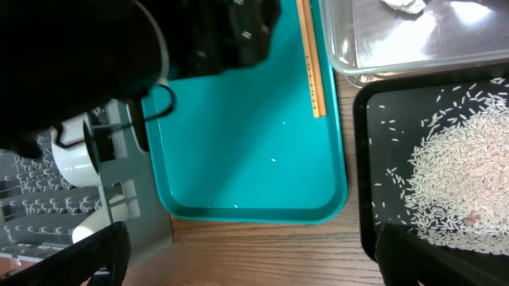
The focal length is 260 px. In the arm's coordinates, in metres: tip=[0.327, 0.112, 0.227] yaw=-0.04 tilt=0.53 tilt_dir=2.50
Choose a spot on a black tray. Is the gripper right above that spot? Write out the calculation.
Black tray: at (407, 94)
Where the gripper would land: (337, 148)
Offset right in the image ≈ 0.066 m
Offset up in the image ≈ 0.059 m
Image right, in the arm's axes = (cos(yaw), sin(yaw)) = (cos(-0.04), sin(-0.04)) = (0.999, -0.040)
Image up, in the arm's axes = (-sin(yaw), cos(yaw)) = (0.040, 0.999)
Move = offset right × image right + offset up × image up = 0.066 × (0.999, -0.040) + 0.059 × (0.040, 0.999) = (0.068, 0.056) m
Target = tip + move = (0.327, 0.112) + (0.068, 0.056) = (0.395, 0.168) m
Distance to move = √(0.068² + 0.056²) = 0.088 m
Lined up (within 0.02 m)? 0.088 ≥ 0.02, so no
